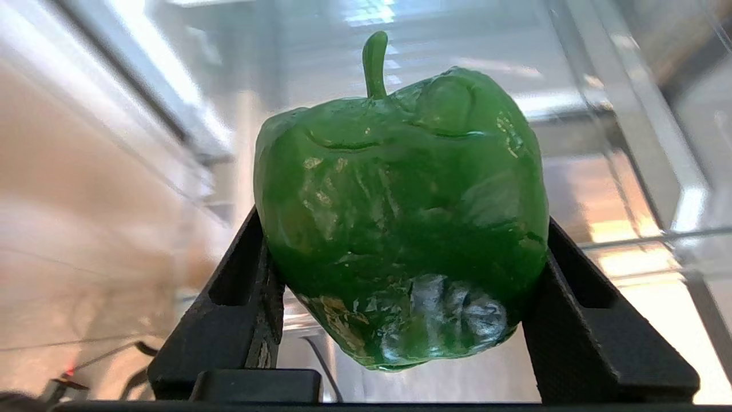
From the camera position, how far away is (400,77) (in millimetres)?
499

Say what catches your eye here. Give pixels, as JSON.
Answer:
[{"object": "pepper", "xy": [400, 217]}]
